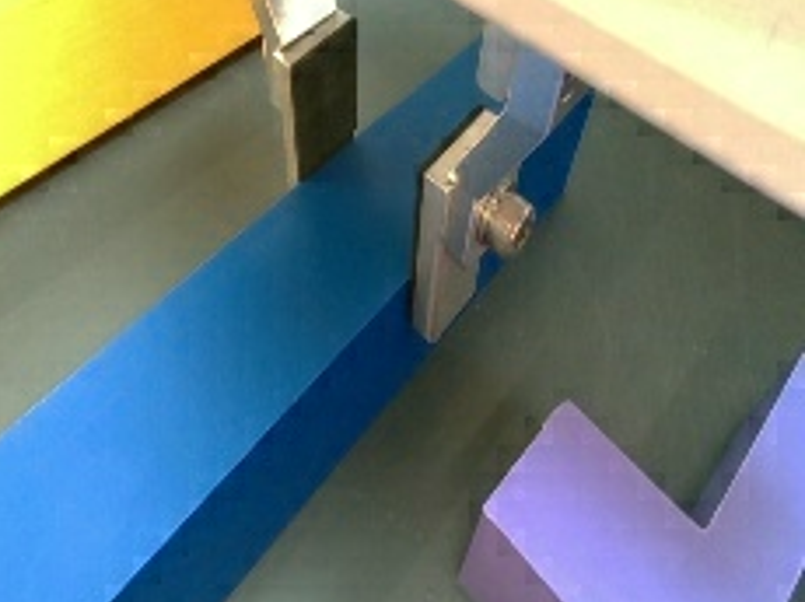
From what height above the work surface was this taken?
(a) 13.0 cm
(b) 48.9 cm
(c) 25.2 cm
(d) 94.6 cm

a

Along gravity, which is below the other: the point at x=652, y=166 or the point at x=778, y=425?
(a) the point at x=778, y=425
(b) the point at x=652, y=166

b

